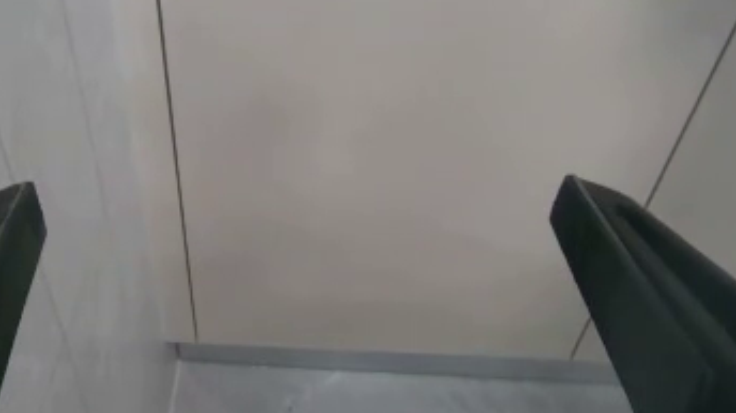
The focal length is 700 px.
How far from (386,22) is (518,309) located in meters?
0.390

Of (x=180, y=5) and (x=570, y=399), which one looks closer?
(x=180, y=5)

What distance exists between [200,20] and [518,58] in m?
0.269

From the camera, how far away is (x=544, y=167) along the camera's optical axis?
2.270ft

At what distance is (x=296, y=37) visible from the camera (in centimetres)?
58.4

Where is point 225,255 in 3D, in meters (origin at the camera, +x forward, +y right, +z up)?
(0.738, -0.154, -0.053)

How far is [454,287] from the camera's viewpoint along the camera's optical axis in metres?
0.791

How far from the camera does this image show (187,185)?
0.676 meters

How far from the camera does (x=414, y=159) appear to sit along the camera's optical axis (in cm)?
67.3

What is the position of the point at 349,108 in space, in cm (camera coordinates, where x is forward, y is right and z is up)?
(63.1, -1.8, 8.8)

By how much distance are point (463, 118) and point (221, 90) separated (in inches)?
8.59

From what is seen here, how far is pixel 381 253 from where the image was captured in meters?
0.749

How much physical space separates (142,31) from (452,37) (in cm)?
25.9

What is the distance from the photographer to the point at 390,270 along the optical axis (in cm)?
76.7

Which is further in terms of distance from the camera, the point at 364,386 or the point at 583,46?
the point at 364,386

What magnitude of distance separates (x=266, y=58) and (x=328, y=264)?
253 millimetres

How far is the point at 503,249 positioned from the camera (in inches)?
29.83

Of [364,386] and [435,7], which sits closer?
[435,7]

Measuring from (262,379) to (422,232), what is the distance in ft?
0.970

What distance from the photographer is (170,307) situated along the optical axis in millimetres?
780

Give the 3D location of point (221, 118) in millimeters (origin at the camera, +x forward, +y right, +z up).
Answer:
(631, -136, 81)
